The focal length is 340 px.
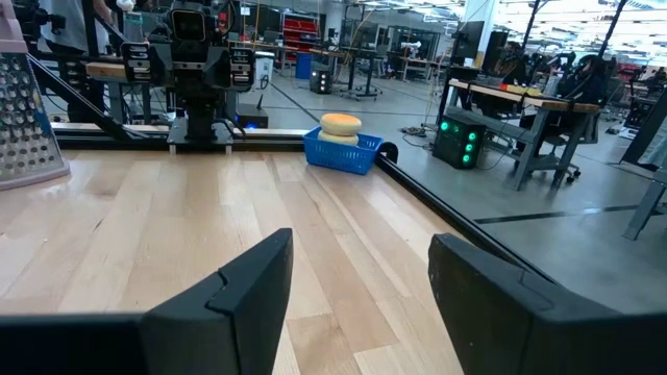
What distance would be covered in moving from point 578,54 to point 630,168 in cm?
224.9

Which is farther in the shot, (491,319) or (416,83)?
(416,83)

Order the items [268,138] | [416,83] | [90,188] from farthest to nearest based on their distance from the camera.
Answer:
1. [416,83]
2. [268,138]
3. [90,188]

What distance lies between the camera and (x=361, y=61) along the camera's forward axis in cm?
566.4

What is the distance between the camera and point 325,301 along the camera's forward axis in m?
0.34

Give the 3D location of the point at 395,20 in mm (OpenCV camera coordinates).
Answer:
(969, -2522, 5123)

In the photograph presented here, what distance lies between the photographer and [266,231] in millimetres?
444

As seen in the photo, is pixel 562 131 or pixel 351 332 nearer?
pixel 351 332

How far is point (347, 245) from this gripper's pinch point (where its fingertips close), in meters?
0.34

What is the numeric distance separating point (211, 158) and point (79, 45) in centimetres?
161.0

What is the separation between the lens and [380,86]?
5789 millimetres

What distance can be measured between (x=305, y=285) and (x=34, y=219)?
342 millimetres

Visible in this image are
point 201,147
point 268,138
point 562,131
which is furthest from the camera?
point 562,131

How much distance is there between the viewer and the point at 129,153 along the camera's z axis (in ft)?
2.08

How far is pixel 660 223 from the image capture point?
286.5cm

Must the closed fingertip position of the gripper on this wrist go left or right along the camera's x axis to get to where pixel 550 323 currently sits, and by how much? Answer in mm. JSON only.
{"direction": "right", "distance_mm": 26}

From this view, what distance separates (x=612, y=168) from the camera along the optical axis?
4.32 m

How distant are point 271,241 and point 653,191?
3.29 metres

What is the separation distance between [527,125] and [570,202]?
82.1cm

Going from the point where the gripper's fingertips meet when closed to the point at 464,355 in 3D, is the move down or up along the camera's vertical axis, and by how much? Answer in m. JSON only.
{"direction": "down", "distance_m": 0.023}

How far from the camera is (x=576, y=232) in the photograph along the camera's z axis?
250.9 cm

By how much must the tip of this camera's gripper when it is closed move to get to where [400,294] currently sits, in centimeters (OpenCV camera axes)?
(6.3, 9.8, 25.3)

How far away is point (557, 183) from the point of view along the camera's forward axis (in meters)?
3.48

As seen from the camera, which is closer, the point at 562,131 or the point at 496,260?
the point at 496,260

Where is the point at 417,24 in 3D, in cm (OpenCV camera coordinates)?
(130.3, -245.9, 512.3)

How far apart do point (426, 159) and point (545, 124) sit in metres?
1.15

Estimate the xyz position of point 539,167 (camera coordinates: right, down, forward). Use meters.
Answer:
(1.976, -0.176, 3.194)
